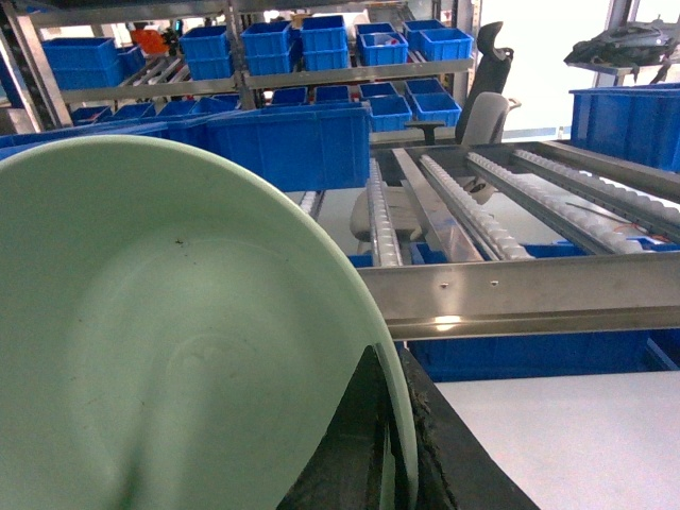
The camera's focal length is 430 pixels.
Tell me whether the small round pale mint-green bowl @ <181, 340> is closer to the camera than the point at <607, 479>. Yes.
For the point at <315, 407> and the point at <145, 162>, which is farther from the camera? The point at <315, 407>.
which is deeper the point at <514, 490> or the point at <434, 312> The point at <434, 312>.
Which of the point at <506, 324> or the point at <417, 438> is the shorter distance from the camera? The point at <417, 438>.
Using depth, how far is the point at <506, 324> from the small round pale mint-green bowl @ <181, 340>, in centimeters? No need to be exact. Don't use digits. Forty-seven centimetres.
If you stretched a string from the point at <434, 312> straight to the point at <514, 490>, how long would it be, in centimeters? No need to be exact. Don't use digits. Forty-seven centimetres.
